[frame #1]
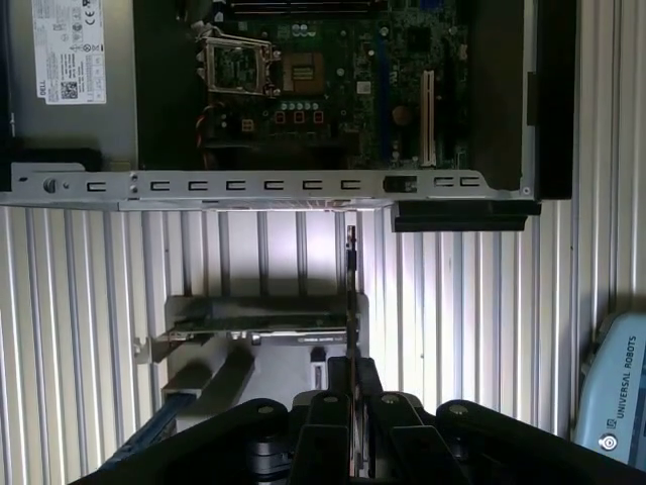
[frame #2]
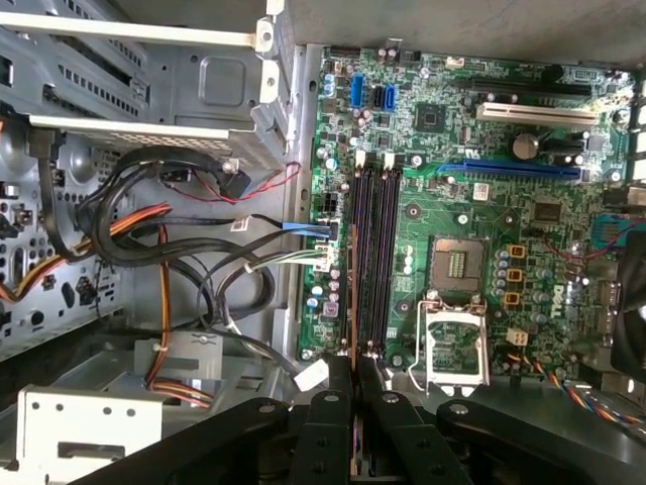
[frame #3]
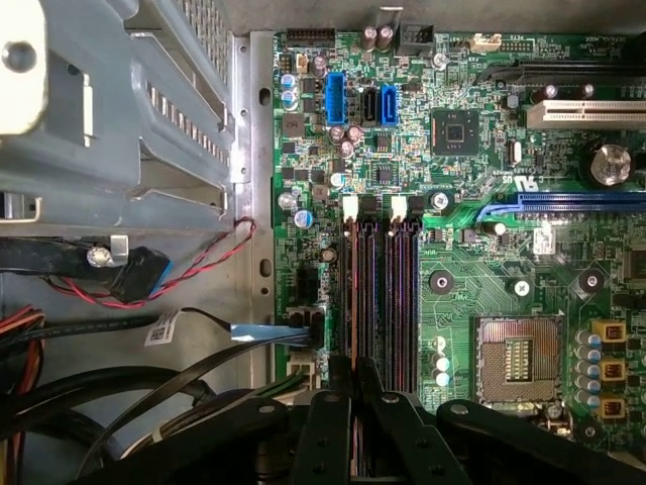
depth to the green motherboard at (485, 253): 19.2 cm.
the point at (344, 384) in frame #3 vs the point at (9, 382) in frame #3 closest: The point at (344, 384) in frame #3.
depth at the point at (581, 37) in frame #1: 38.6 cm.
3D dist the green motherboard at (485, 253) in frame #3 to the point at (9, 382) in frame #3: 24.2 cm.
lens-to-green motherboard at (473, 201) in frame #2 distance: 30.8 cm.
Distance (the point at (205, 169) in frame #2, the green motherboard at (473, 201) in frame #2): 20.0 cm.
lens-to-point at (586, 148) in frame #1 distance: 39.4 cm.
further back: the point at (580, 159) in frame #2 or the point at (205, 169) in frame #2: The point at (580, 159) in frame #2.
